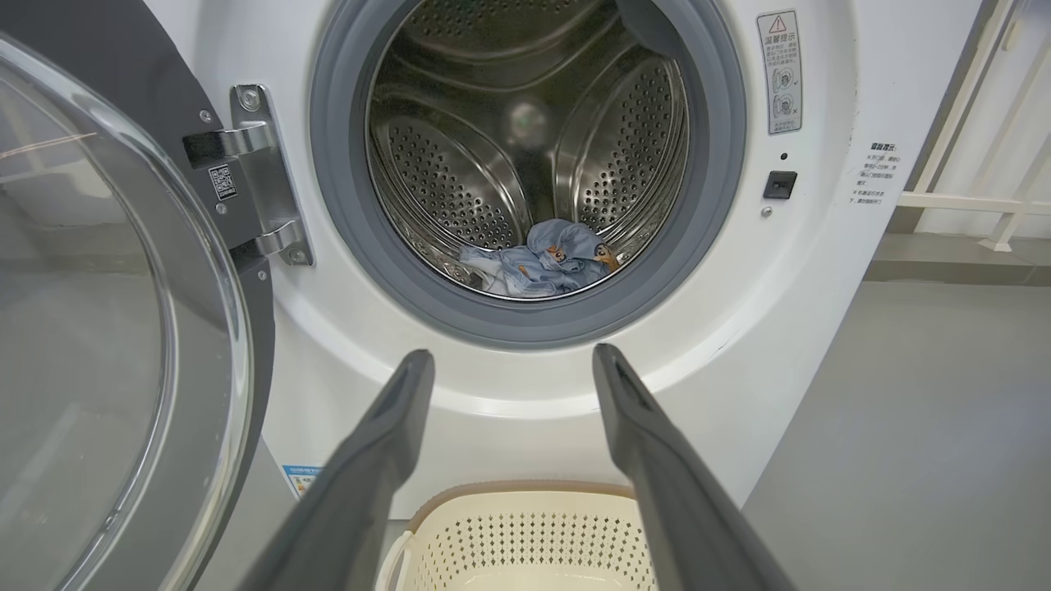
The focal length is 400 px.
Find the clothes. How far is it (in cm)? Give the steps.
Pixel: (542, 263)
Endpoints: (482, 280), (603, 242)
Apparent span = sqrt((603 - 482)^2 + (280 - 242)^2) = 127 px
True span: about 15.2 cm
Depth = focal length * true span / apparent span = 400 * 15.2 / 127 = 47.9 cm
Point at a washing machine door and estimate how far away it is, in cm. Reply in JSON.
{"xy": [98, 327], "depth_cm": 18.6}
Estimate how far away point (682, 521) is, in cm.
6.2
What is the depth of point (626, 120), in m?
0.550
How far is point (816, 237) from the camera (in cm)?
31.3
